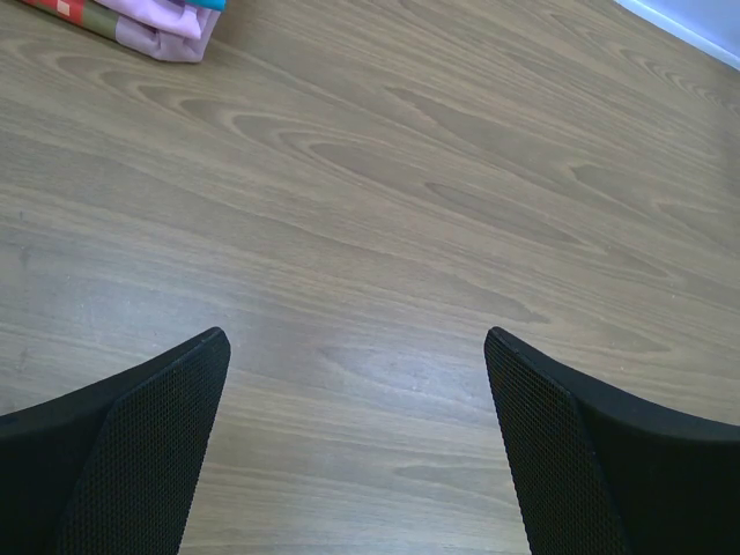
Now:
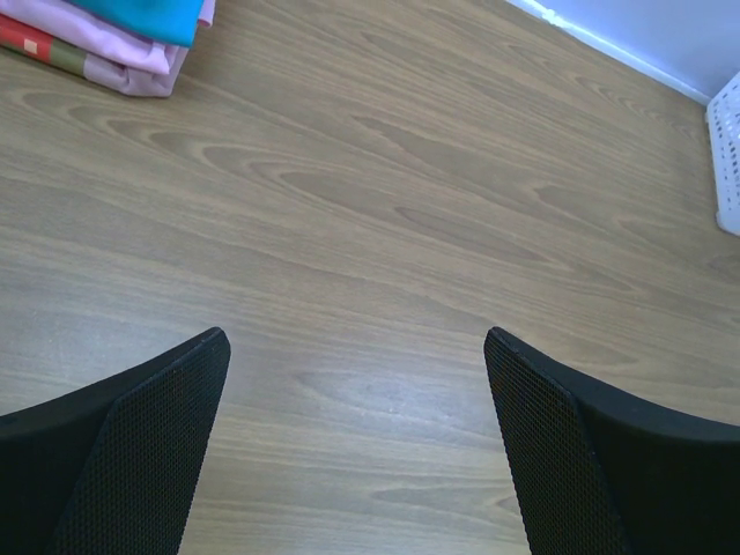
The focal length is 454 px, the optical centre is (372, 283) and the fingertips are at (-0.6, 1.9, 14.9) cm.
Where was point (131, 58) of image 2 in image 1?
[163, 21]
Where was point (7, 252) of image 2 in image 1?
[41, 217]
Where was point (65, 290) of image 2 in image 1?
[96, 256]
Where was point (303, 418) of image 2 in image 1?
[326, 392]
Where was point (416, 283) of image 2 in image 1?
[444, 261]
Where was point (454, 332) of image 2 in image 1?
[482, 312]
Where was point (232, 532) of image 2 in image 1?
[255, 499]
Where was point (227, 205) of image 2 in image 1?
[256, 175]
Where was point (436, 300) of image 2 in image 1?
[464, 279]
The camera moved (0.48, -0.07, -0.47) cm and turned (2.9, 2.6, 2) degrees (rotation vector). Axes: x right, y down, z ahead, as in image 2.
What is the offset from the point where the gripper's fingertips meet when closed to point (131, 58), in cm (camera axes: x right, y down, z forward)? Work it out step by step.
In image 1: (163, 21)
Lens distortion: small
With the camera's turn undone = (163, 21) rotated by (-2.9, -2.6, -2) degrees = (135, 53)
Disparity in y = 53 - 58 = -5 px, too small to triangulate
Depth by eye ≈ 28.4 cm
Right of the camera ≈ -15.3 cm
Down from the camera ≈ -14.2 cm
From the fingertips = (right, down, depth) - fingertips = (-15.3, -14.2, 28.4) - (-0.6, 1.9, 14.9) = (-14.7, -16.1, 13.5) cm
Between the fingers? no
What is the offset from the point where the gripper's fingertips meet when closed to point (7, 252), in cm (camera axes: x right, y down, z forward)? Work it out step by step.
In image 1: (41, 217)
Lens distortion: small
With the camera's turn undone = (41, 217) rotated by (-2.9, -2.6, -2) degrees = (9, 251)
Disparity in x = 9 - 7 = 2 px, too small to triangulate
Depth by eye ≈ 26.3 cm
Right of the camera ≈ -21.5 cm
Down from the camera ≈ -1.8 cm
From the fingertips = (right, down, depth) - fingertips = (-21.5, -1.8, 26.3) - (-0.6, 1.9, 14.9) = (-20.9, -3.7, 11.4) cm
Between the fingers? no
